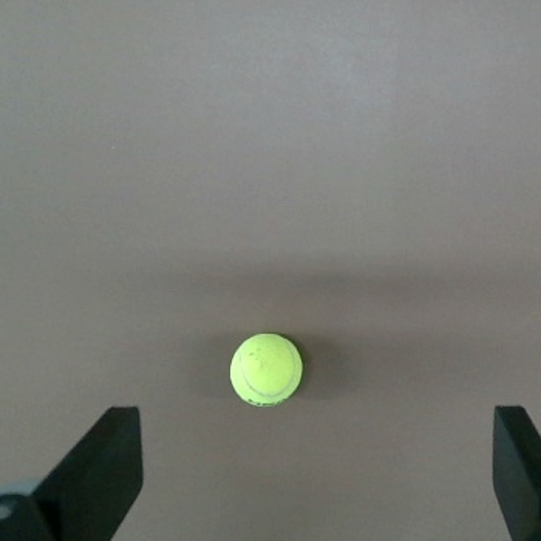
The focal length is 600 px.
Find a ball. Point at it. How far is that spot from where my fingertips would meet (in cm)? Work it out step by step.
Where the fingertips would meet: at (319, 418), depth ~ 16.4 cm
Ball: at (265, 371), depth ~ 53.5 cm
Ahead = object depth - fingertip depth = 53.5 - 16.4 = 37.1 cm
Right of the fingertips ~ -7.2 cm
Down from the fingertips ~ 9.8 cm
Straight-line distance = sqrt(ahead**2 + right**2 + down**2) = sqrt(37.1**2 + (-7.2)**2 + 9.8**2) = 39.0 cm
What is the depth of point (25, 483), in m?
0.597
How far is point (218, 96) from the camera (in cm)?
57.1
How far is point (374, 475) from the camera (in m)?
0.599
